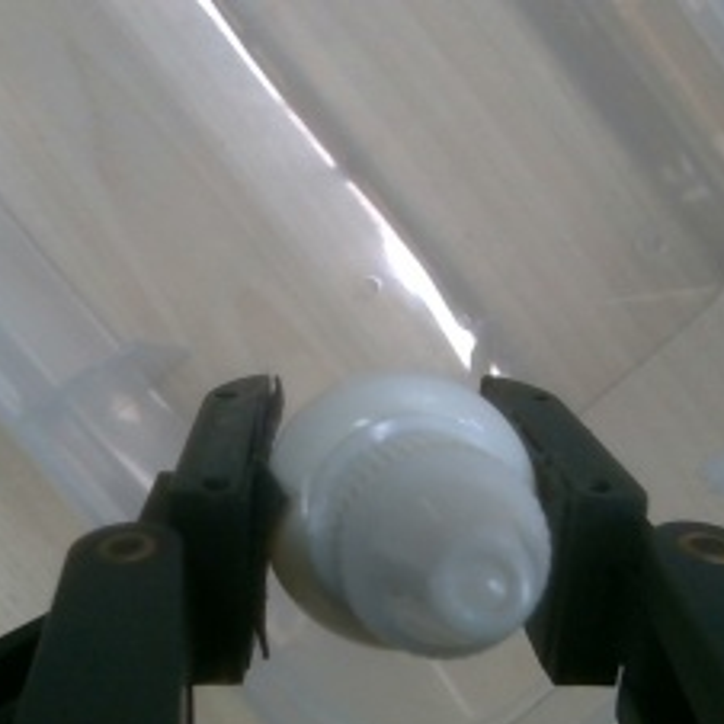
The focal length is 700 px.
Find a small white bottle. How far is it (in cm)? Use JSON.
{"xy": [408, 517], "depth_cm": 7.1}
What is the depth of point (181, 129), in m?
0.205
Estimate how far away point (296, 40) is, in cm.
20.6
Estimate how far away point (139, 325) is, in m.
0.209
